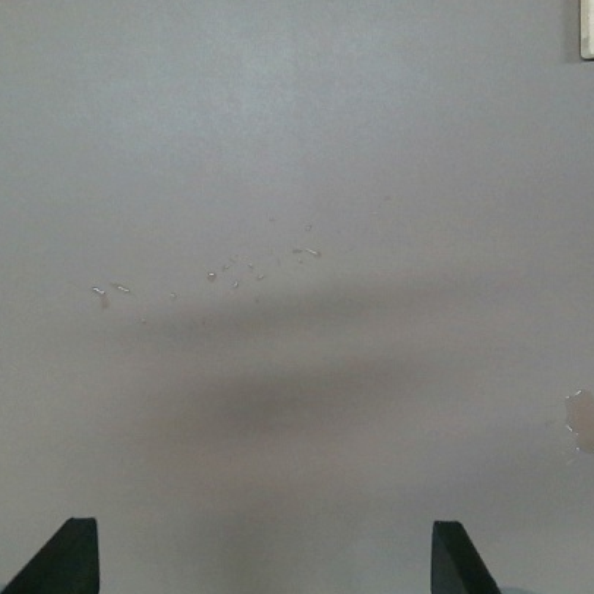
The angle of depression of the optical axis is 78 degrees.
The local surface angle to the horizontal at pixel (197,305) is 0 degrees.
